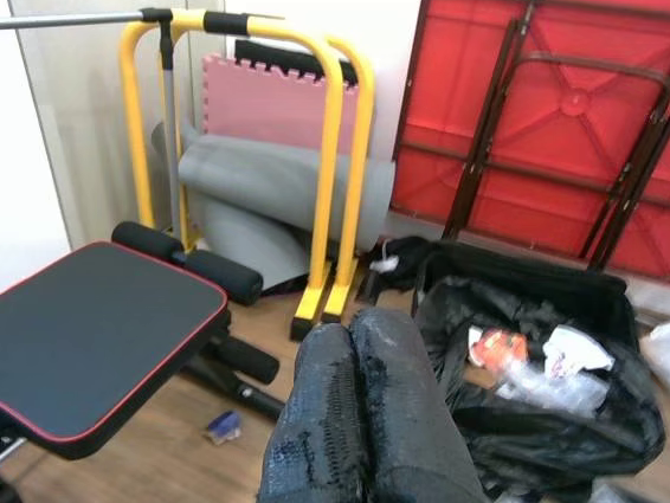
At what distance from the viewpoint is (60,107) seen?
109.0 cm

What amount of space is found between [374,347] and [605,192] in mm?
1363

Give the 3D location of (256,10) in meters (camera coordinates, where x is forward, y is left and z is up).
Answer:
(1.386, 0.227, 0.701)

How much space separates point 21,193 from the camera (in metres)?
0.962

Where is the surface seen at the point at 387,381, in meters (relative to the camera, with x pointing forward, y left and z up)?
(0.071, -0.008, -0.019)

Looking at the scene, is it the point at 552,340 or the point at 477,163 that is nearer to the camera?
the point at 552,340

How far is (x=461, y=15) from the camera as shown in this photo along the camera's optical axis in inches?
46.15

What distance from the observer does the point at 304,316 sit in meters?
1.215

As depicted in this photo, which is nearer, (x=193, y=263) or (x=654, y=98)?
(x=193, y=263)

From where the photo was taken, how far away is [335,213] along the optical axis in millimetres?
1259

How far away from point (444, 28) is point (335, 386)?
4.236ft

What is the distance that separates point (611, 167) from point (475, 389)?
70.5 cm

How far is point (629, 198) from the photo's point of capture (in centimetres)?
119.2

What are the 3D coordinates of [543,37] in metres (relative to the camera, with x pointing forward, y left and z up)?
(1.137, -0.495, 0.507)

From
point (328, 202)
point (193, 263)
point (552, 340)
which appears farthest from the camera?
point (328, 202)

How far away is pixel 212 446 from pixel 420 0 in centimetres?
113.5

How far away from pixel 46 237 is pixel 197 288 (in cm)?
58.7

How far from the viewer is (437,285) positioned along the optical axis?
1.074 metres

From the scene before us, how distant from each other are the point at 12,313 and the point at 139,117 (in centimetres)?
70.3

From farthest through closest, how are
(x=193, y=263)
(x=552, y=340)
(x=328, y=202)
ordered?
(x=328, y=202), (x=552, y=340), (x=193, y=263)

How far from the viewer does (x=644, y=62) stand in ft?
3.604

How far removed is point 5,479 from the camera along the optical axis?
0.846 meters
